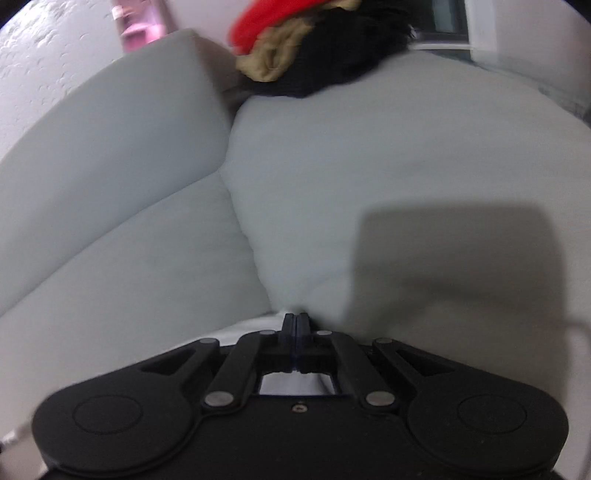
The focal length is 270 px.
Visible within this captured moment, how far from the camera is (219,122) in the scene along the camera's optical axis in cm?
39.5

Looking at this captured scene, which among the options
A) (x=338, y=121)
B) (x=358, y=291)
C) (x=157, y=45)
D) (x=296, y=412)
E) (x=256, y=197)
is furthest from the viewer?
(x=157, y=45)

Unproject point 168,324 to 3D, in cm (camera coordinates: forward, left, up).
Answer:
(19.7, 10.7, -5.7)

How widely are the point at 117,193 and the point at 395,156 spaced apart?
44.3 centimetres

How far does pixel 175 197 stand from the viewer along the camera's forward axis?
366mm

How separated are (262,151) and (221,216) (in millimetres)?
87

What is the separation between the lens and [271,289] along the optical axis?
206mm

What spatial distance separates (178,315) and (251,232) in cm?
10.7

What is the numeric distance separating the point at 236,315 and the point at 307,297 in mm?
62

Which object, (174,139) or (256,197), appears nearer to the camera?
(256,197)

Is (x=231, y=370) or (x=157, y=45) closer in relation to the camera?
(x=231, y=370)

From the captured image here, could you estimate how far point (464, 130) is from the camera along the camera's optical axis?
12.2 cm

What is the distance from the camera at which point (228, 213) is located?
0.30m

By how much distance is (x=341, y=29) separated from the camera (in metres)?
0.24

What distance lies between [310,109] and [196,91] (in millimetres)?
234

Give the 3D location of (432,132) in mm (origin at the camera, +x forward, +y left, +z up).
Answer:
(136, -76, 70)

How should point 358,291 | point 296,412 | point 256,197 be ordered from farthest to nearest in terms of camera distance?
1. point 256,197
2. point 358,291
3. point 296,412

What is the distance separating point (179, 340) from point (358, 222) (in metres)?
0.15

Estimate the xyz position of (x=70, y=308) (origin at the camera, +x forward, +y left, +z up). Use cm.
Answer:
(25.9, 30.3, -7.2)

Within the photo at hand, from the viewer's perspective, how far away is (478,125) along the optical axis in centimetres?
12.0

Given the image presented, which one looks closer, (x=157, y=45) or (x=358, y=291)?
(x=358, y=291)

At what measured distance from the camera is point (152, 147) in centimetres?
37.9

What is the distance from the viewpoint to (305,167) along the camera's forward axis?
22.0 centimetres
